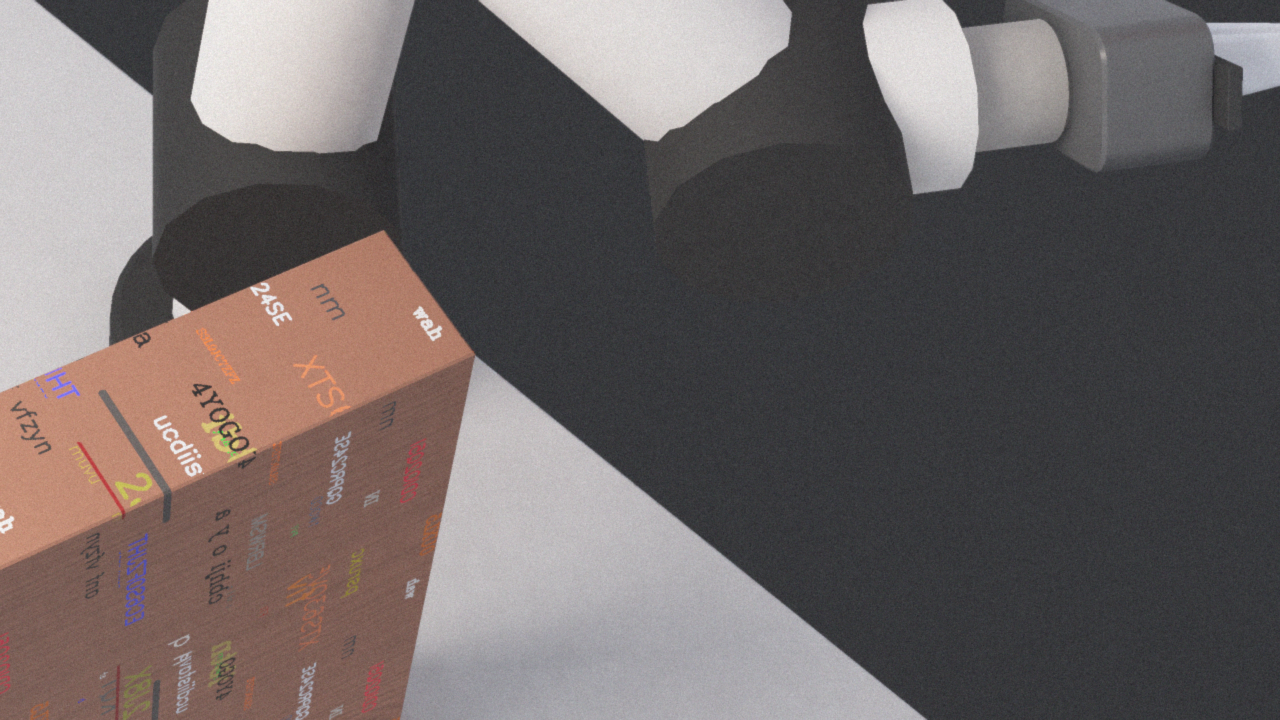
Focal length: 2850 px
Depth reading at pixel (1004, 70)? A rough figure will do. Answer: about 1069 mm
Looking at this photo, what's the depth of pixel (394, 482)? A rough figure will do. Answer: about 933 mm
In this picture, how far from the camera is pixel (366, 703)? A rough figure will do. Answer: about 1062 mm
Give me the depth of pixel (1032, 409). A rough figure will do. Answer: about 2446 mm
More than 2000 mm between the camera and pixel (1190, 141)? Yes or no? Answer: no
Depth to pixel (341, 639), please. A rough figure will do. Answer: about 1004 mm
